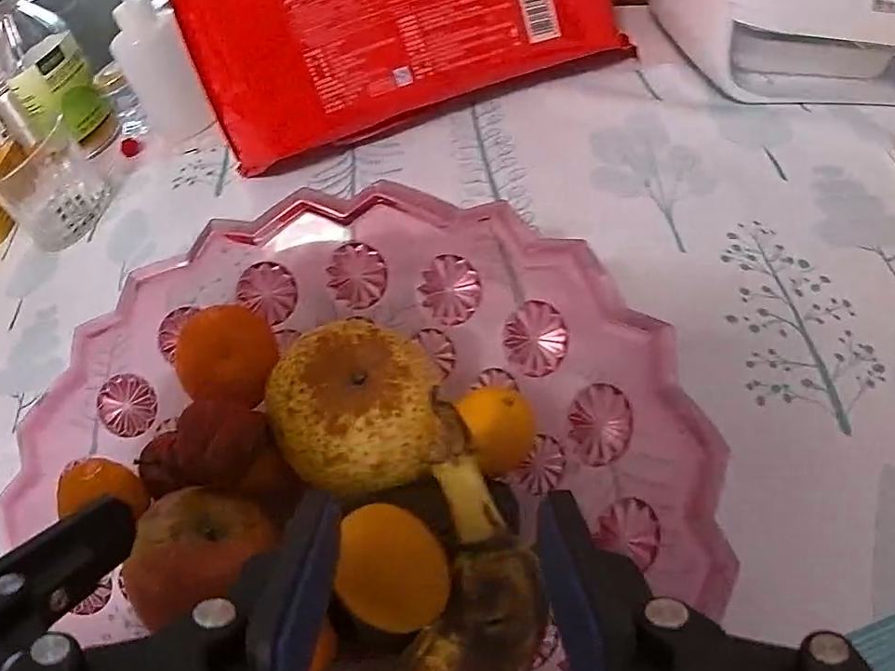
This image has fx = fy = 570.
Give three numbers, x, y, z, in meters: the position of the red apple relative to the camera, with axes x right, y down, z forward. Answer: -0.084, 0.064, 0.175
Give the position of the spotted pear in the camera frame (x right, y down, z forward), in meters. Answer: -0.027, 0.018, 0.191
